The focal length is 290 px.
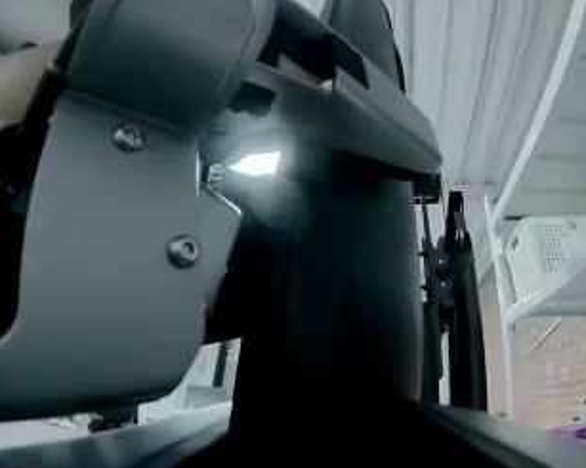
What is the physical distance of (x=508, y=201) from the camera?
861 mm

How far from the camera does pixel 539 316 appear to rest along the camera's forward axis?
702 mm

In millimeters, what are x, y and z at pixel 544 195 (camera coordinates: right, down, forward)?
(878, -163, 796)

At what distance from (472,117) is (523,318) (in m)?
1.445

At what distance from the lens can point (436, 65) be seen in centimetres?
142.6

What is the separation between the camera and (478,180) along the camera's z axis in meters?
2.067

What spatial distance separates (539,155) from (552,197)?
25.7 centimetres

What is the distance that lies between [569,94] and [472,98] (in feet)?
3.977

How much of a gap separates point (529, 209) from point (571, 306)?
41.2 cm

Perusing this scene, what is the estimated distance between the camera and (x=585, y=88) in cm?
46.4

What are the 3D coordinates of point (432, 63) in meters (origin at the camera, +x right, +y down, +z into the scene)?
(0.751, -0.992, 1.423)

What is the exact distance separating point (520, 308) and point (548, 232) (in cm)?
26.0

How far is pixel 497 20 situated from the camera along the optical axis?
1091 mm

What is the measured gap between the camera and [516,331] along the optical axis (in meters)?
0.782

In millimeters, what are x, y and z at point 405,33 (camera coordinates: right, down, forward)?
(555, -1088, 1327)

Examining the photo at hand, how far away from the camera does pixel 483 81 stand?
55.05 inches

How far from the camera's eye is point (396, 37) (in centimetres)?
136.0
